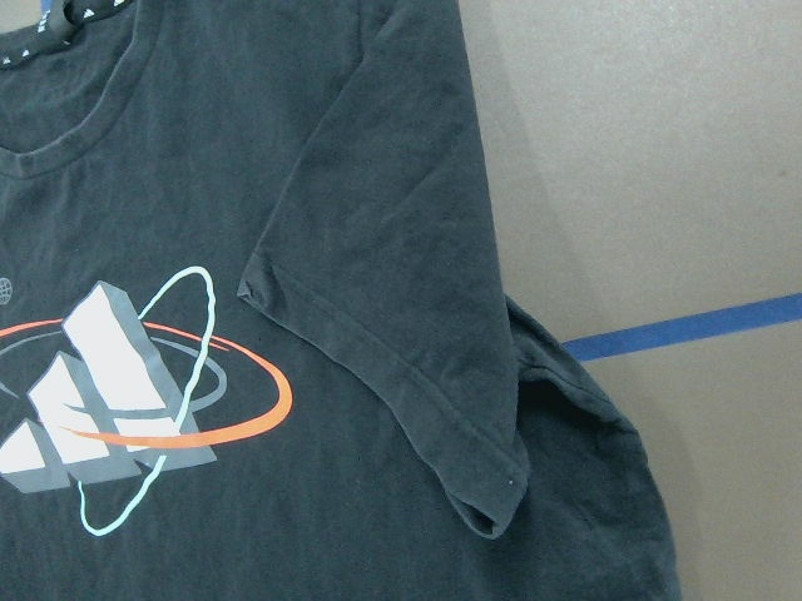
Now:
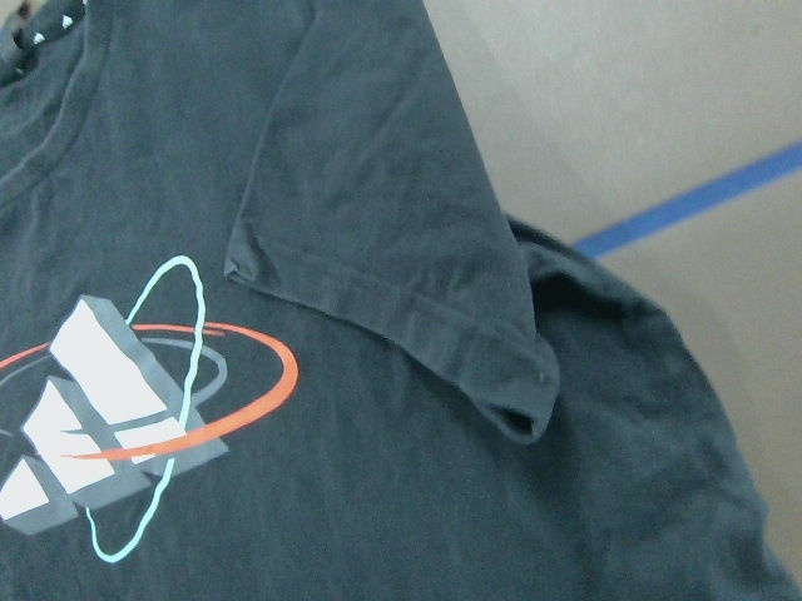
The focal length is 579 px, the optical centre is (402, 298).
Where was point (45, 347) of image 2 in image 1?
[59, 322]
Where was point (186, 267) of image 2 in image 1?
[202, 277]
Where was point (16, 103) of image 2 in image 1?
[59, 74]
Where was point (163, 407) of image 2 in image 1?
[162, 405]
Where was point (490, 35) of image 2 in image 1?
[529, 119]
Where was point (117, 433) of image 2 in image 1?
[116, 419]
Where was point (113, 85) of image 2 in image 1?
[156, 81]
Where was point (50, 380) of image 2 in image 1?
[60, 354]
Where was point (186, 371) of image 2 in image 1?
[188, 377]
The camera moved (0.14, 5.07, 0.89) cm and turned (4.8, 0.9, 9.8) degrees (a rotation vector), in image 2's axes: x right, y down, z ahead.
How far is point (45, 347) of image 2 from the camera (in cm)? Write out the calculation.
Match in image 1: (59, 322)
Lens distortion: small
With the camera's turn undone = (59, 322) rotated by (-4.8, -0.9, -9.8) degrees = (56, 431)
Shift in y = 431 - 347 = 84 px
Pixels from centre = 431 - 298 = 133 px
Depth = (focal length · move down - pixels from centre · move ahead) / shift = (579 · 5.07 - 133 · 0.89) / 84 = (2935.53 - 118.37) / 84 = 2817.16 / 84 = 33.5 cm
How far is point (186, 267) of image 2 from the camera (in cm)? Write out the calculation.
Match in image 1: (202, 277)
Lens distortion: small
With the camera's turn undone = (202, 277) rotated by (-4.8, -0.9, -9.8) degrees = (195, 361)
Shift in y = 361 - 267 = 94 px
Pixels from centre = 361 - 298 = 63 px
Depth = (focal length · move down - pixels from centre · move ahead) / shift = (579 · 5.07 - 63 · 0.89) / 94 = (2935.53 - 56.07) / 94 = 2879.46 / 94 = 30.6 cm
